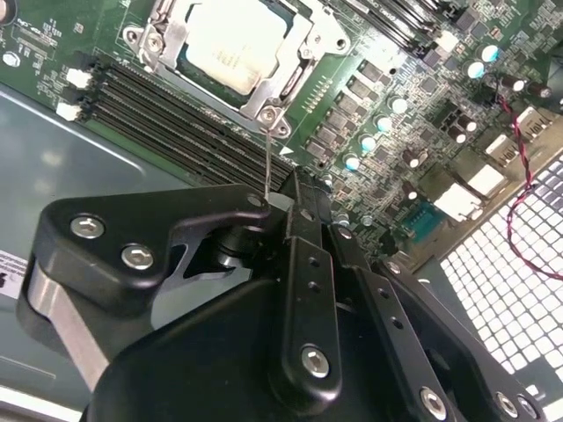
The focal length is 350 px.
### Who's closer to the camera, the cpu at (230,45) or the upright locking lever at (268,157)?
The cpu.

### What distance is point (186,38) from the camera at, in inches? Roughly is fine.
7 in.

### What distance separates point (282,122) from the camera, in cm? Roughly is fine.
20 cm.

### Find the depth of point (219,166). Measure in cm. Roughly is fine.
22 cm.

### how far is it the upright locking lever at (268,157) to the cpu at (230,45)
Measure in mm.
66 mm.

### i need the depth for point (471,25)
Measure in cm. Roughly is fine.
16 cm.

